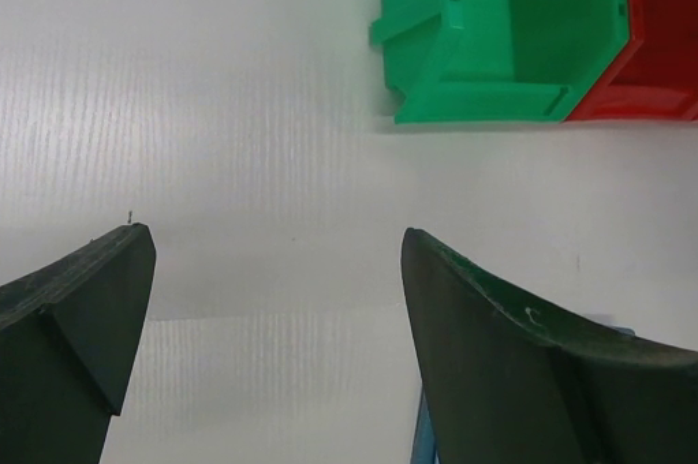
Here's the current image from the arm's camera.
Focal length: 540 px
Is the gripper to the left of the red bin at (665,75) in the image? yes
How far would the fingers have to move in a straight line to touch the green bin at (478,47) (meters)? about 0.257 m
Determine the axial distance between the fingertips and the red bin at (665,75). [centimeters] about 21.8 cm
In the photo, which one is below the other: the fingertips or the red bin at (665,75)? the fingertips
